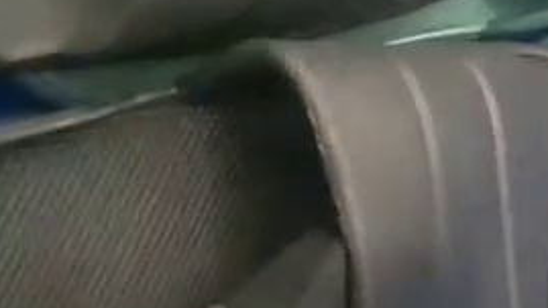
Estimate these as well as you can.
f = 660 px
How much distance lies between the surface at (461,294) and the surface at (149,239), point to point? Round it. approx. 5 centimeters
I'd like the distance from the camera to the surface at (149,239). Round it. approx. 11 centimeters
Measure the straight-line distance from the surface at (481,180) to the surface at (94,211). Round it. approx. 7 centimeters
Estimate the true distance between the surface at (363,198) and the surface at (149,276). Round it. approx. 4 centimeters
How far is the surface at (363,198) from me, looking through this camera? Round it. approx. 10 centimeters
The surface at (412,125) — depth? Round it. approx. 11 centimeters
What depth does the camera see the surface at (481,180) at? Round it. approx. 12 centimeters
